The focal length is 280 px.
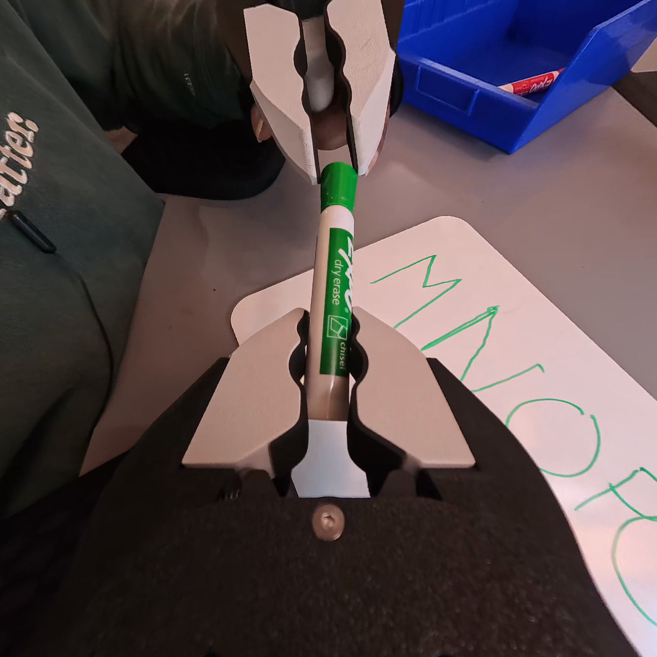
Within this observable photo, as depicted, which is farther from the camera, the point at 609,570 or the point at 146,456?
the point at 609,570

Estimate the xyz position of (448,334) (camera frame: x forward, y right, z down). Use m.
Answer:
(0.205, 0.090, 0.004)

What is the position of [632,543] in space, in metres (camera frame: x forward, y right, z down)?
(0.146, 0.161, 0.113)

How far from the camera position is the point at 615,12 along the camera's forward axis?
35.1cm

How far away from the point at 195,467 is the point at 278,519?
0.081 feet

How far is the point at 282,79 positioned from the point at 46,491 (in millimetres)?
260

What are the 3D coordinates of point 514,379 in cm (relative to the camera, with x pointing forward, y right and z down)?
(18.8, 12.7, 3.5)

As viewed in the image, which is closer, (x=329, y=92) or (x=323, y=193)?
(x=323, y=193)

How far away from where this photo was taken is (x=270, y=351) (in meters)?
0.097

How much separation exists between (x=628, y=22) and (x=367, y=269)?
1.022ft

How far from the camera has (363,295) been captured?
0.733 ft

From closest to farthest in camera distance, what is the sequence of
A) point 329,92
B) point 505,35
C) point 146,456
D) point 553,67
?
point 146,456 → point 329,92 → point 553,67 → point 505,35

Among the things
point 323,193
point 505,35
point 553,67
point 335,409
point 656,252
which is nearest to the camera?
point 335,409

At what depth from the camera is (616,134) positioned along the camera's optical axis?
31.7 cm

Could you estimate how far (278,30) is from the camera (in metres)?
0.134

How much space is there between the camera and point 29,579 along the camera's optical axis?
0.131m

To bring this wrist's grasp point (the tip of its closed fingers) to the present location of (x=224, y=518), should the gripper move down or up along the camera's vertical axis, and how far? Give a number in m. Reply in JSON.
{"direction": "down", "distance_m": 0.043}

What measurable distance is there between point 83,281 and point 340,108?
0.207 metres

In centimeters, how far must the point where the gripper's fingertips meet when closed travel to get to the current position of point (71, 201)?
19.3

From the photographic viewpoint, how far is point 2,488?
14.7 centimetres

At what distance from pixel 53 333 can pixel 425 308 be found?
0.243 m

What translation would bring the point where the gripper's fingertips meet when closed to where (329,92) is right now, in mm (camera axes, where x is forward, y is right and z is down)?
(34, 1, -145)

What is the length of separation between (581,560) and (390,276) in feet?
0.665

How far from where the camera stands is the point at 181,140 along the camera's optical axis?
0.995 ft

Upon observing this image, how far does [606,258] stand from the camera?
235 millimetres

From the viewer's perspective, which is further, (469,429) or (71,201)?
(71,201)

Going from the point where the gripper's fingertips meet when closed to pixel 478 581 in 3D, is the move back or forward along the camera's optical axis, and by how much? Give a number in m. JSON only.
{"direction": "back", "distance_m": 0.102}
